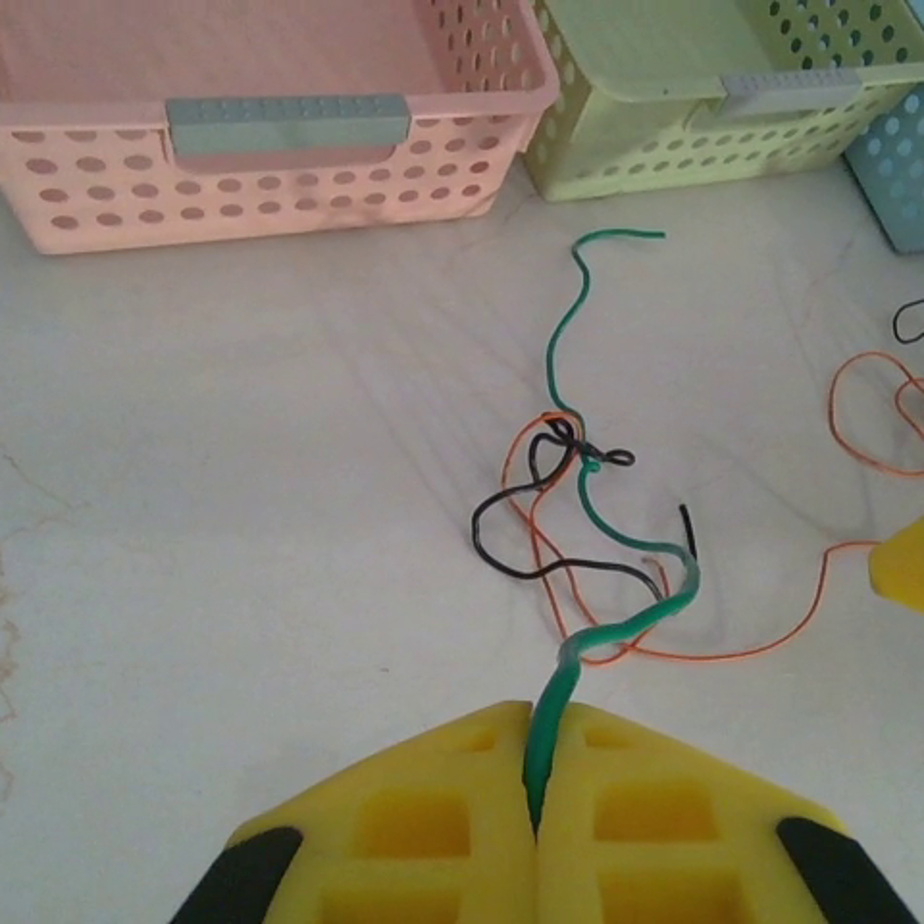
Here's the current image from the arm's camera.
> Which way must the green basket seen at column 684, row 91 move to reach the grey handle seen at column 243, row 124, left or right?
Left.
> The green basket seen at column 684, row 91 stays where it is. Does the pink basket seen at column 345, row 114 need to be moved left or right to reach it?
Right.
